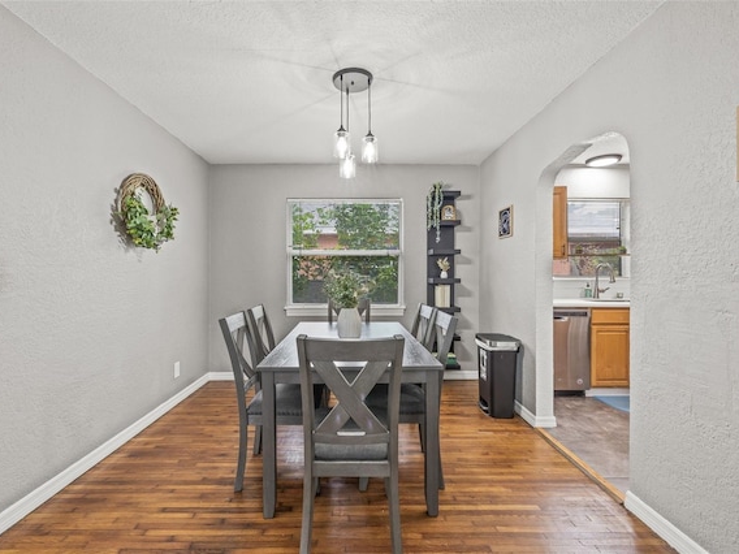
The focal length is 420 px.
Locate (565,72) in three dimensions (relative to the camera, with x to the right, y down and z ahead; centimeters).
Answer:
(121, -127, 267)

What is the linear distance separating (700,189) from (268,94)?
8.27 feet

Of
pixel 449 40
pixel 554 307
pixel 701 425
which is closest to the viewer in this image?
pixel 701 425

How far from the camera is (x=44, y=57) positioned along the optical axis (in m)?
2.22

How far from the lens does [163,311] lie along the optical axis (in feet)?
11.9

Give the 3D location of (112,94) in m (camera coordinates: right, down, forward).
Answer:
(-1.76, -1.25, 2.85)

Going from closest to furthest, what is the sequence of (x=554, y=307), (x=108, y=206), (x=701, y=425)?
1. (x=701, y=425)
2. (x=108, y=206)
3. (x=554, y=307)

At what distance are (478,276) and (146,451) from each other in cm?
364

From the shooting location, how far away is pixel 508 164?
3.99 metres

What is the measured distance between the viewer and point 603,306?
4155mm

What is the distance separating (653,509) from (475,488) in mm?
836

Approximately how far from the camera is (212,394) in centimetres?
421

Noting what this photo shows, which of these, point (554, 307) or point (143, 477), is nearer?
point (143, 477)

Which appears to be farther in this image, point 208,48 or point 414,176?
point 414,176

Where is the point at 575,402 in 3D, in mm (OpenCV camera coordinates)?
(1934, 1182, 4059)

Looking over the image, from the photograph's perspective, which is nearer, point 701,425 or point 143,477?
point 701,425

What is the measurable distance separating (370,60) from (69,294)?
87.9 inches

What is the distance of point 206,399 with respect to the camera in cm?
404

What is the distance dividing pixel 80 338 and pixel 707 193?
3.29 metres

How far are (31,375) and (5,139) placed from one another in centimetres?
117

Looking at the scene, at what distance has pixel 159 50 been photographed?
92.5 inches

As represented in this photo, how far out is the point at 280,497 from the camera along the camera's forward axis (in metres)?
2.28

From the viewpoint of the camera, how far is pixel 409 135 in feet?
12.6
